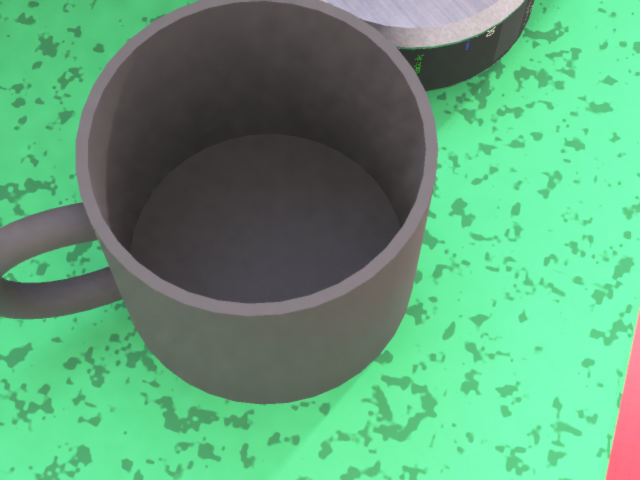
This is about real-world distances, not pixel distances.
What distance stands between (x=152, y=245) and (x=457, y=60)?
0.11 m

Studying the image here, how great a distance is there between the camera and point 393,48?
0.31 metres

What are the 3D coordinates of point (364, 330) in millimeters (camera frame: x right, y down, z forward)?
(11, 23, 319)

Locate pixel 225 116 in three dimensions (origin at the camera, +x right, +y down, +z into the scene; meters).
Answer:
(-0.028, -0.036, 0.365)

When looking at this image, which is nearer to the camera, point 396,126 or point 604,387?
point 396,126

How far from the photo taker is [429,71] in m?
0.37

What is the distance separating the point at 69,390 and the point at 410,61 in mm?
137

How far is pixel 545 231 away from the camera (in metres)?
0.37

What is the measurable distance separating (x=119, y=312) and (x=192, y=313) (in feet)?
0.26

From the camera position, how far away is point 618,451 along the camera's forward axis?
49.63 inches

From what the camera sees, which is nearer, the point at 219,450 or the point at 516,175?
the point at 219,450

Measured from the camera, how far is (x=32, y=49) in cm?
39.6

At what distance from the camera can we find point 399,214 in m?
0.36

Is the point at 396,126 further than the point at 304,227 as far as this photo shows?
No

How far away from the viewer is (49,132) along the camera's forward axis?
384 mm

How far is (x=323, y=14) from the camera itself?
313 millimetres

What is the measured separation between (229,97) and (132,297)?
7.5 cm
